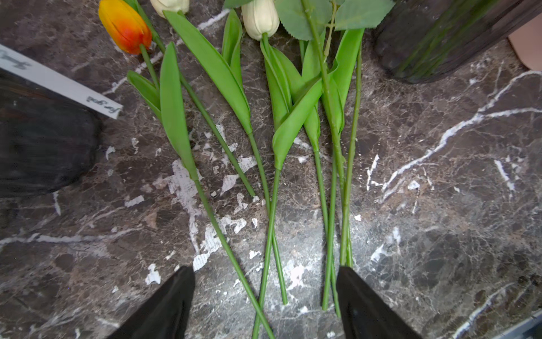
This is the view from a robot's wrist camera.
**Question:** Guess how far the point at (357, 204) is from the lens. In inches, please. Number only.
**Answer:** 8.1

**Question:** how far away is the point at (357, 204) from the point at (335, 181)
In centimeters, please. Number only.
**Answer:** 3.9

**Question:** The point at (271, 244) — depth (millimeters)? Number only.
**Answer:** 196

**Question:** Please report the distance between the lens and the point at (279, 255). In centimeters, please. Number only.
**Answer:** 19.6

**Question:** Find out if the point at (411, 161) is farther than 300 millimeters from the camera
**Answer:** No.

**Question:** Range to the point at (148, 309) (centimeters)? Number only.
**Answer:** 6.4

